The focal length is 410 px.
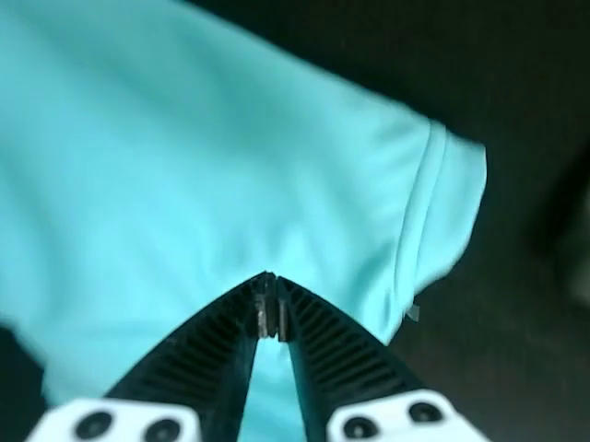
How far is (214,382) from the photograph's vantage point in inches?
3.38

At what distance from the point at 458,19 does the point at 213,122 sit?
0.120 meters

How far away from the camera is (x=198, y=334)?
0.328ft

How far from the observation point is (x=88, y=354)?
188 millimetres

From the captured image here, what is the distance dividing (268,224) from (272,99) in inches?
2.20

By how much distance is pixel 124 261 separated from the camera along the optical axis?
0.608ft

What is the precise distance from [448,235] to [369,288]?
0.152ft

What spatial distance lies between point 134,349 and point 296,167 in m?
0.111

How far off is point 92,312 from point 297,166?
113 millimetres

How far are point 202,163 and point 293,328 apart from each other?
4.06 inches

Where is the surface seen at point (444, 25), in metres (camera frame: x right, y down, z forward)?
(0.063, -0.089, 0.188)

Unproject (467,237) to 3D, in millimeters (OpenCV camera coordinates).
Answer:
(79, 8, 202)

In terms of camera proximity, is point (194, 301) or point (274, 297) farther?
point (194, 301)

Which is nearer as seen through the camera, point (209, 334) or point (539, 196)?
point (209, 334)

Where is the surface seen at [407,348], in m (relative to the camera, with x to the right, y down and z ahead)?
(0.050, 0.063, 0.205)

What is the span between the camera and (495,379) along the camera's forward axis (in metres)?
0.213

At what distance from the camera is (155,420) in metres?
0.072

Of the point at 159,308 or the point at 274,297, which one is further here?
the point at 159,308

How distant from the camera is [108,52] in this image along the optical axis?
0.569 feet

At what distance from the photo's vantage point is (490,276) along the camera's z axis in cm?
20.6

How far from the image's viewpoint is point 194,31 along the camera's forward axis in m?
0.176
